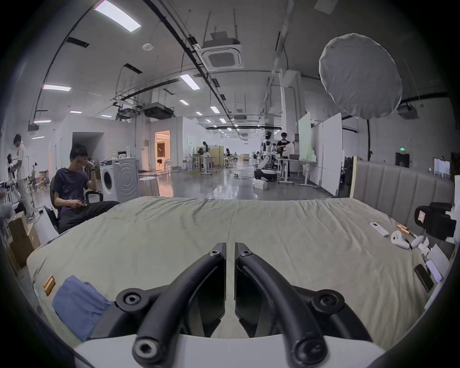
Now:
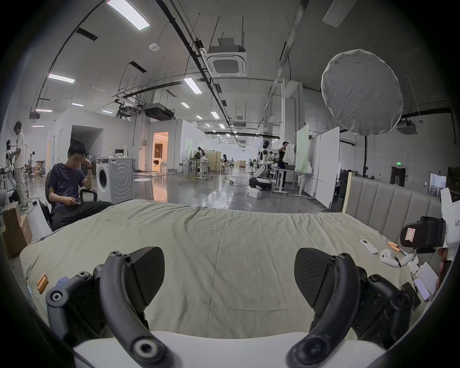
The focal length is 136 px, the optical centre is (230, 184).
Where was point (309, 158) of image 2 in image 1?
[313, 147]
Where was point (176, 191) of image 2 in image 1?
[182, 187]
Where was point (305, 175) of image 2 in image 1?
[310, 164]
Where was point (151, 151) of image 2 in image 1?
[154, 150]
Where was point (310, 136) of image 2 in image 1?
[312, 125]
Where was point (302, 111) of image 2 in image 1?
[302, 99]
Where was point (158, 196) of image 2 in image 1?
[164, 194]
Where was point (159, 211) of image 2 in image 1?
[166, 206]
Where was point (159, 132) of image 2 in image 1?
[160, 131]
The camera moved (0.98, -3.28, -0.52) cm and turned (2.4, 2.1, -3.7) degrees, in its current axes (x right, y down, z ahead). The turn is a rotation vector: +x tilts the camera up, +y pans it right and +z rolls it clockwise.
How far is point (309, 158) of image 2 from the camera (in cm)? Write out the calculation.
In image 1: (313, 147)
Lens distortion: too large to triangulate
Depth by eye ≈ 369.7 cm
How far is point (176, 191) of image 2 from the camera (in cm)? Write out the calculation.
In image 1: (182, 187)
Lens distortion: small
With the camera's turn undone = (182, 187) rotated by (-2.4, -2.1, 3.7) degrees = (176, 189)
Parallax in y = 189 - 191 = -2 px, too small to triangulate
Depth by eye ≈ 358.0 cm
